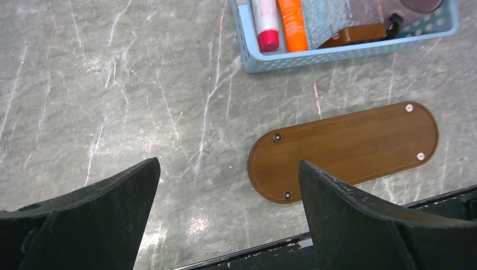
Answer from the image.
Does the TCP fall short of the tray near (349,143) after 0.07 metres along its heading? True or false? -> True
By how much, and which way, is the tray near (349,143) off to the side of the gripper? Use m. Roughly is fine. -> Right 0.16 metres
